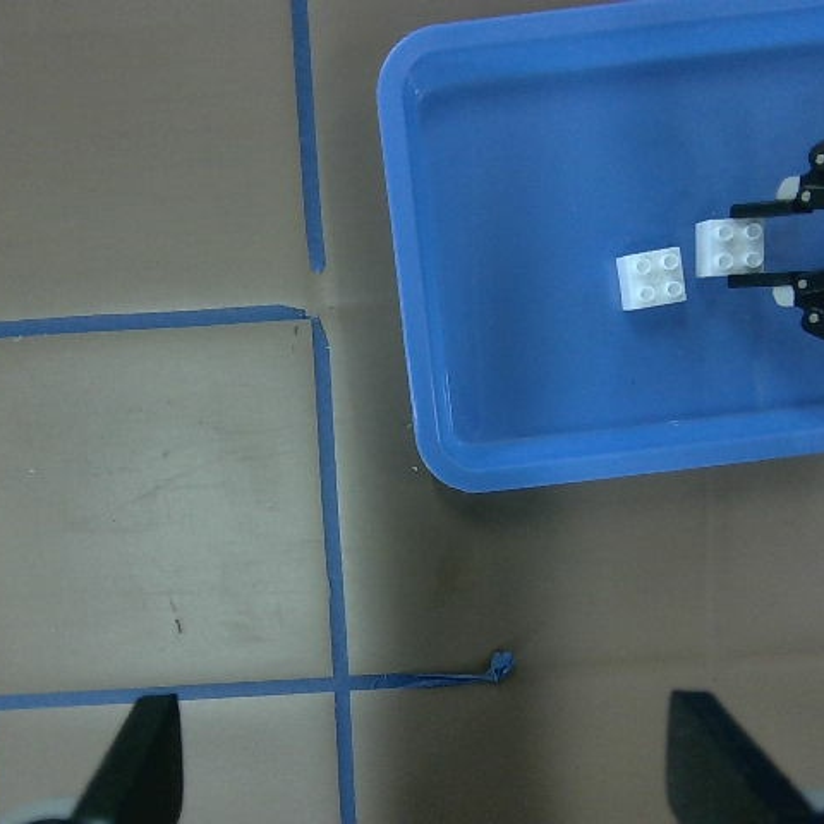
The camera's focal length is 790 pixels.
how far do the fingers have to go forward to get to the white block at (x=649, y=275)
I'd say 31.8 centimetres.
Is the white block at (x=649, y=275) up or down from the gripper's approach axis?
Shift up.
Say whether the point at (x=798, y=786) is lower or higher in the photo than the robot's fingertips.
In the photo, the point at (x=798, y=786) appears lower than the robot's fingertips.
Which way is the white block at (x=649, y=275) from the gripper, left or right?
I'm going with right.
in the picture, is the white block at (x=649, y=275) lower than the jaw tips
No.
